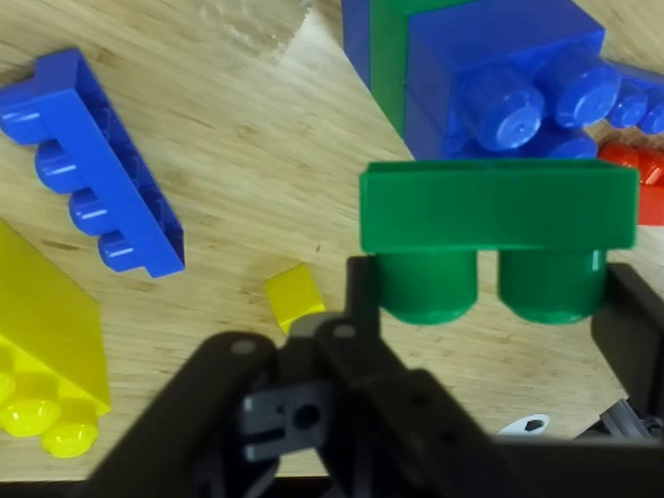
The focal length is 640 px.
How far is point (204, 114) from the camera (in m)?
0.325
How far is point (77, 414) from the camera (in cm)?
32.2
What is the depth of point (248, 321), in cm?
45.6
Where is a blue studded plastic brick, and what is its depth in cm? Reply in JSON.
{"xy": [55, 114], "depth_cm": 26.2}
